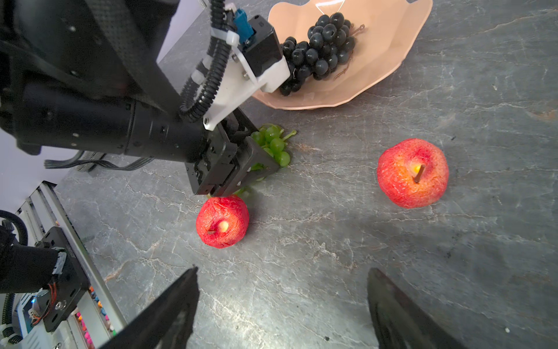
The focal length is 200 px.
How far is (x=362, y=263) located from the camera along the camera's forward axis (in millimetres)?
190

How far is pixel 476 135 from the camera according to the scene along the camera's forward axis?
202mm

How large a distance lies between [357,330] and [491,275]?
0.378ft

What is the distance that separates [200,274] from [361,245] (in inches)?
7.74

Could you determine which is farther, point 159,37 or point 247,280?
point 247,280

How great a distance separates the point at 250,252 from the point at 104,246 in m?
0.28

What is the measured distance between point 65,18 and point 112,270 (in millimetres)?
344

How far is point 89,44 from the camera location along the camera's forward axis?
3.68 inches

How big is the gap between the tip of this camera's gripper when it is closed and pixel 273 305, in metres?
0.14

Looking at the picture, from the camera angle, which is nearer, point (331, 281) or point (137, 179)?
point (331, 281)

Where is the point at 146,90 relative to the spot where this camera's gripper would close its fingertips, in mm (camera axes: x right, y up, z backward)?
(-79, 93, -21)

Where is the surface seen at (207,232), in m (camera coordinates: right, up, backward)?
(-0.080, -0.066, -0.210)

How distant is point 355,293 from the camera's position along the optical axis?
0.597 feet

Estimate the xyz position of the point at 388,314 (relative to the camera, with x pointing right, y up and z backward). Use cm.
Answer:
(4.1, -5.3, -7.5)

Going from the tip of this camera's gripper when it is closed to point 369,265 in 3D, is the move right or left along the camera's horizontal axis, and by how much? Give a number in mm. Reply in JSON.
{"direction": "right", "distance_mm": 86}

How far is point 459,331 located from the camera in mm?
149

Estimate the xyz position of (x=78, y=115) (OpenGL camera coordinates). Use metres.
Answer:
(-0.127, 0.030, -0.122)

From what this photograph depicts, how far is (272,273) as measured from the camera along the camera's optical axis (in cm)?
21.6

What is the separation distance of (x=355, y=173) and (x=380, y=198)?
1.49 inches

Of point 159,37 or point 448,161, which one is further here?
point 448,161

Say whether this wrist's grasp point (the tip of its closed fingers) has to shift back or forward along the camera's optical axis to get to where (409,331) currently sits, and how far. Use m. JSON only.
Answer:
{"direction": "back", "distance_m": 0.031}

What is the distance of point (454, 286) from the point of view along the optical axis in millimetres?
160

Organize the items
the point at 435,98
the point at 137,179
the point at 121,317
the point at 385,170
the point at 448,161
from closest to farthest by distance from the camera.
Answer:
the point at 385,170 → the point at 448,161 → the point at 435,98 → the point at 121,317 → the point at 137,179

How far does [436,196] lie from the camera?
161 mm

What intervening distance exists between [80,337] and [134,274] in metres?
0.10

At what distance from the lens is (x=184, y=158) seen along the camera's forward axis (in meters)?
0.18

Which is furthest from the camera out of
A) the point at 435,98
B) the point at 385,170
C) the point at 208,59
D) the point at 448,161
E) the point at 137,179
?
the point at 137,179
